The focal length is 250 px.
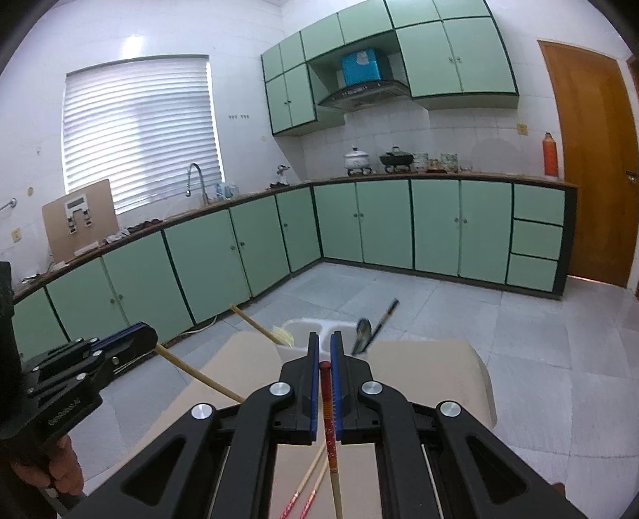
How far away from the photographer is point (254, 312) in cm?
175.9

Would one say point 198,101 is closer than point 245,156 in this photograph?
Yes

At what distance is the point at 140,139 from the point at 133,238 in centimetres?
98.3

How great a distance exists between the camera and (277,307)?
1.797 meters

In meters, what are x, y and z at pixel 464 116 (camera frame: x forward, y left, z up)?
(1.627, -1.204, 1.227)

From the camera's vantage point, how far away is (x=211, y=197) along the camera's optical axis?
210.7cm

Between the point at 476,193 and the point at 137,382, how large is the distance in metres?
2.435

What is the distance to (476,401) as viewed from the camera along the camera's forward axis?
1.014 ft

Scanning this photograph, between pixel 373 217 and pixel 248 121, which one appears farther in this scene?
pixel 248 121

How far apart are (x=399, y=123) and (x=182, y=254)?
211.4cm

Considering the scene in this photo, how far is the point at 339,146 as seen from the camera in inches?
100.96

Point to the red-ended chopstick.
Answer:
(330, 430)

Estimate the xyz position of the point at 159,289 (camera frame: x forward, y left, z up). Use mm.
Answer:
(1365, 1011, -178)

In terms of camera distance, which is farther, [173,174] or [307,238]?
[307,238]

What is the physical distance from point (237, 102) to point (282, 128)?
565mm

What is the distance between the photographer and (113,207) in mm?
1215

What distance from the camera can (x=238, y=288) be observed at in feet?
5.863

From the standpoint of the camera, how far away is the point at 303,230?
228.2cm
